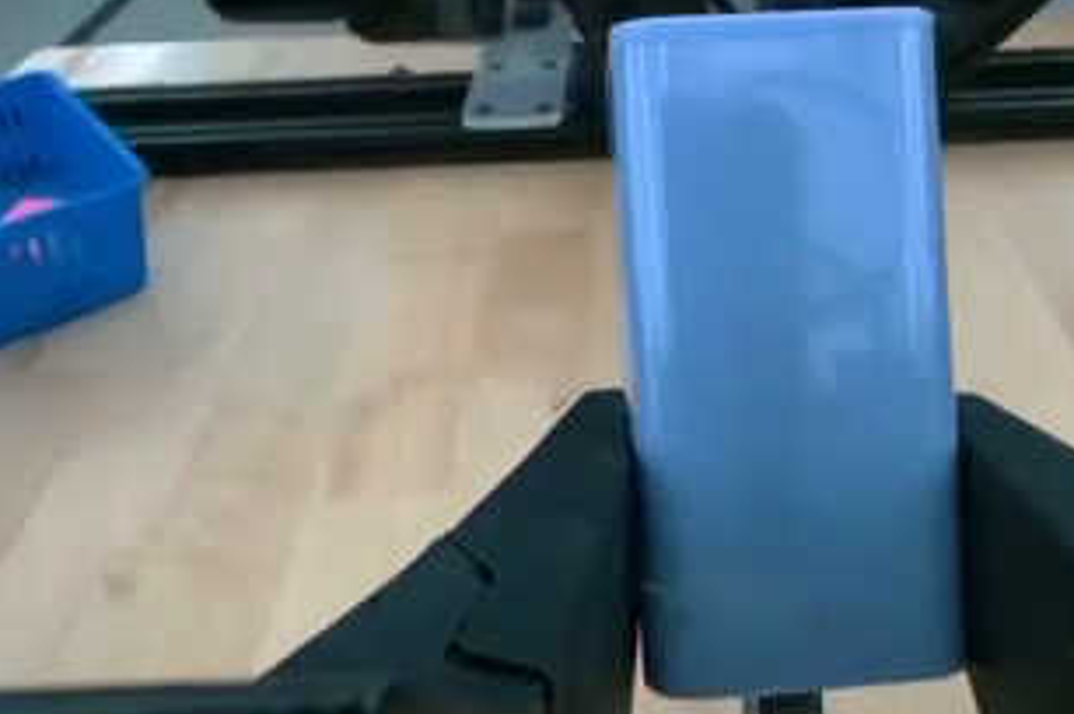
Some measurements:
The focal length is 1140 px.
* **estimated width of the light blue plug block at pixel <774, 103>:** 1.0 inches
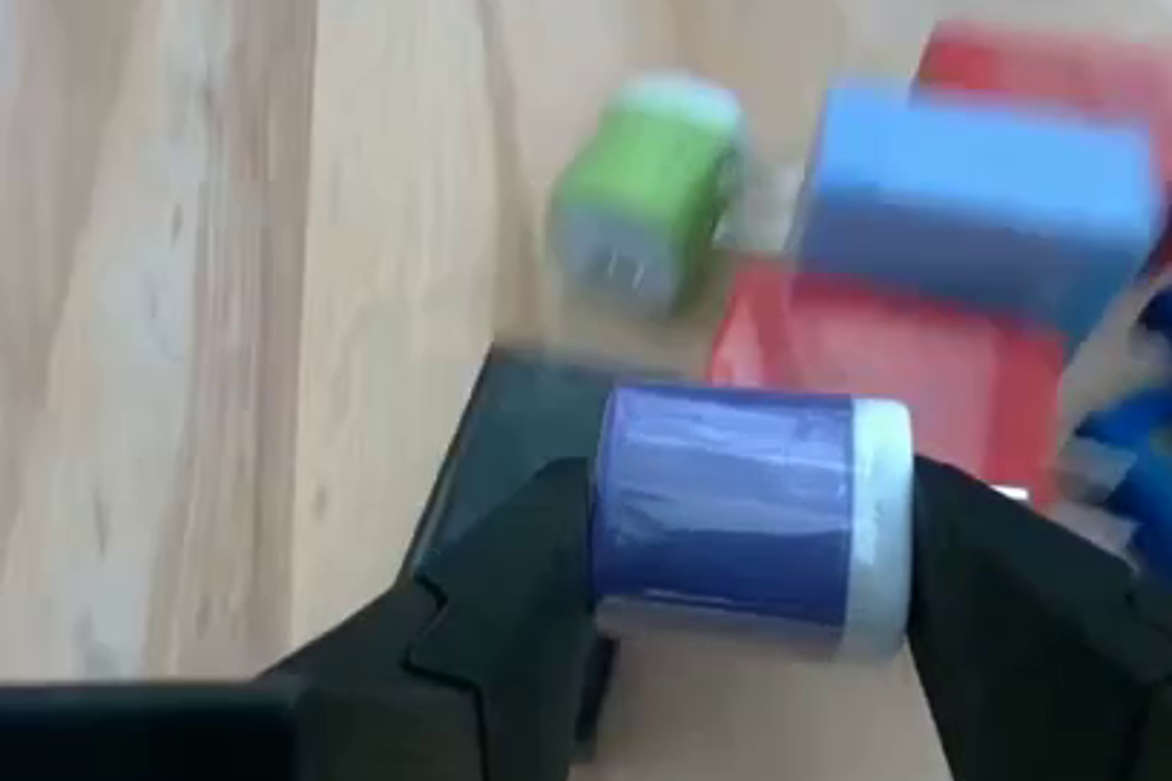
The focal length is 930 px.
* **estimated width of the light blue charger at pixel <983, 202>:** 1.4 inches
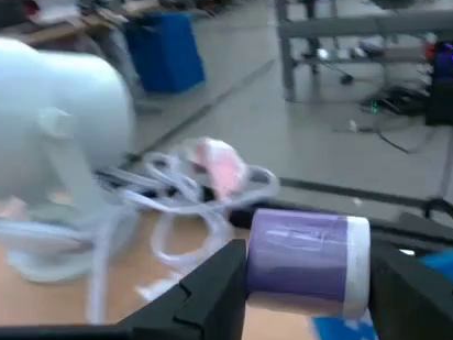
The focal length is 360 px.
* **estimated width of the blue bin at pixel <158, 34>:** 21.9 inches
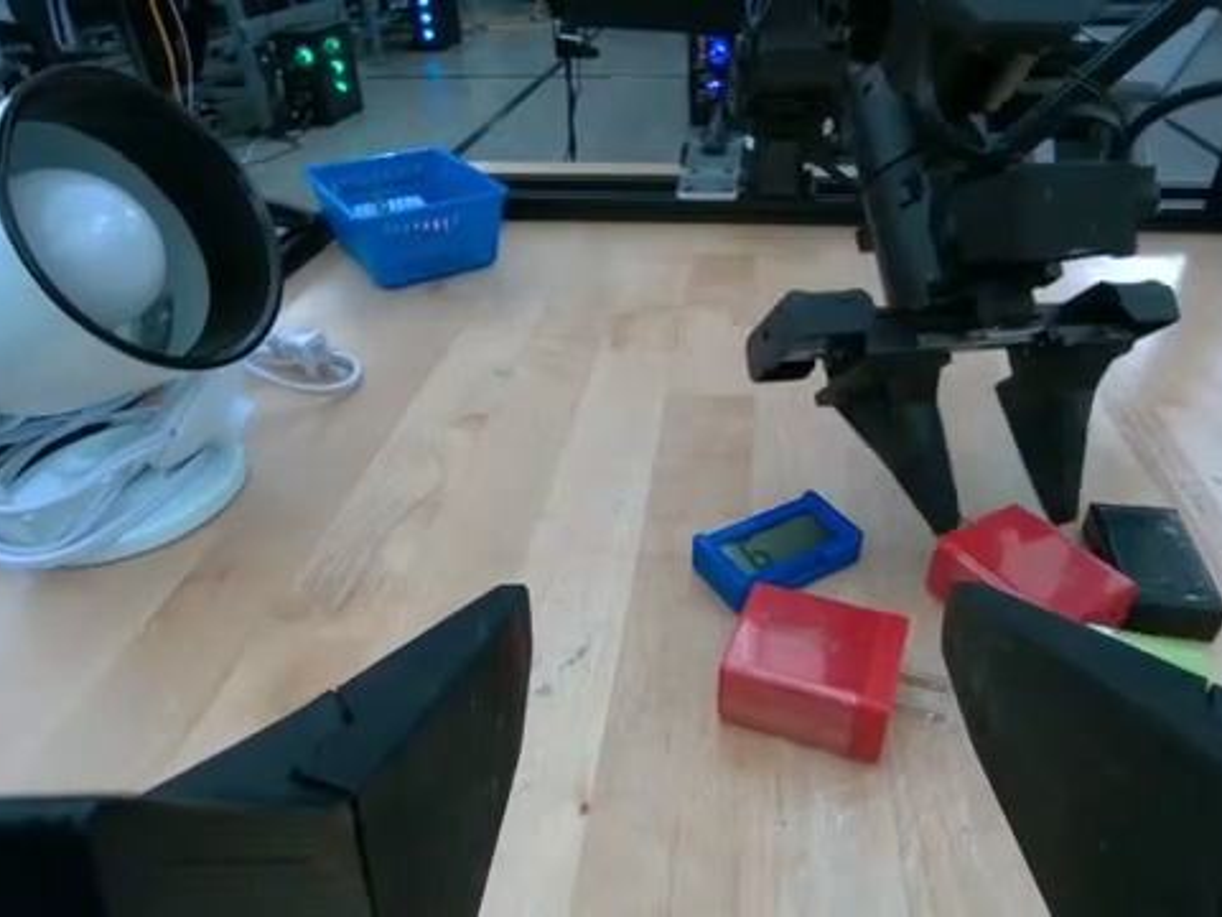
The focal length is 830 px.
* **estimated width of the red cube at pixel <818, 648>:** 2.1 inches
